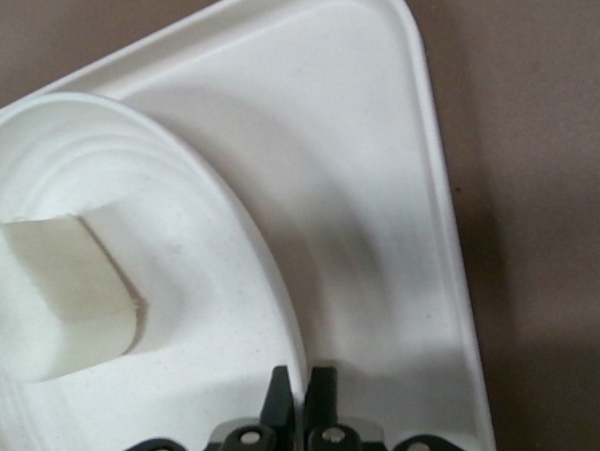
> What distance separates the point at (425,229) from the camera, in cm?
About 14.5 cm.
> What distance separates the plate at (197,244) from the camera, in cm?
About 17.9 cm.
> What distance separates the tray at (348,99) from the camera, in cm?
About 15.4 cm.
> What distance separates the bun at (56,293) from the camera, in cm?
About 17.7 cm.
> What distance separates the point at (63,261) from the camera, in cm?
About 18.8 cm.
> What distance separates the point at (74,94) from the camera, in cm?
About 17.5 cm.
